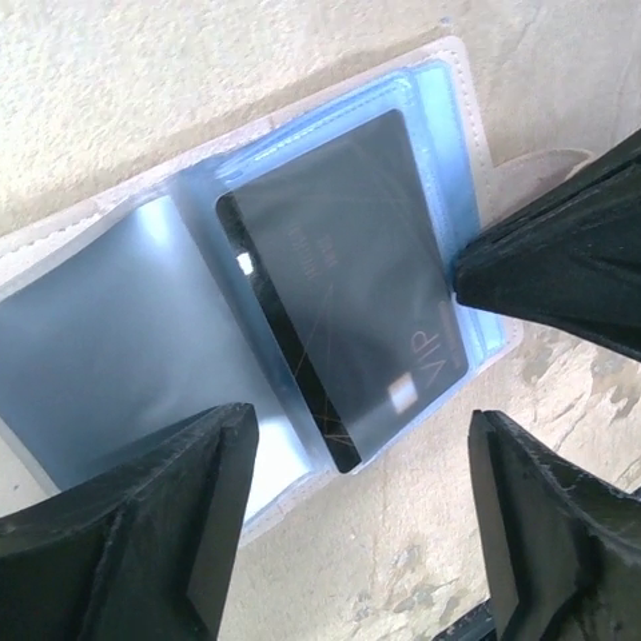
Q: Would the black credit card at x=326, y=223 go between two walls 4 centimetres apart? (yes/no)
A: No.
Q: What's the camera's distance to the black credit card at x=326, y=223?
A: 14.4 centimetres.
